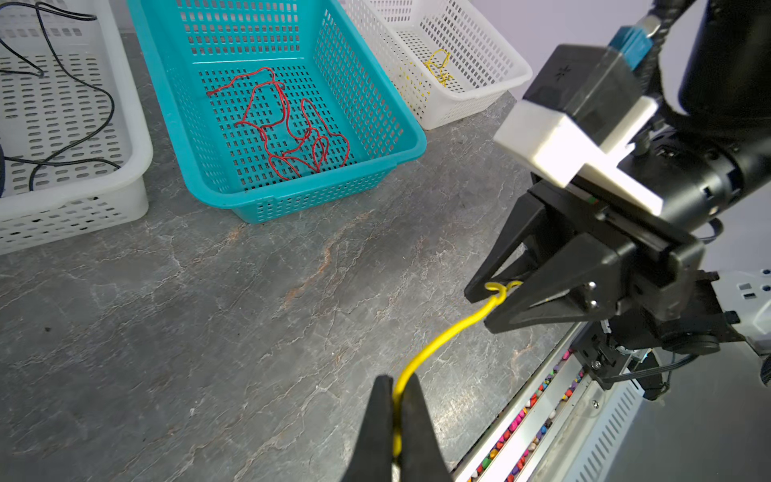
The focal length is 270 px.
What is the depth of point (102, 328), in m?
0.257
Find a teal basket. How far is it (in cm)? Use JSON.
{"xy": [207, 41], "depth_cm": 40.7}
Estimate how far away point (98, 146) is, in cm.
31.8
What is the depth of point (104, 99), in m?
0.343
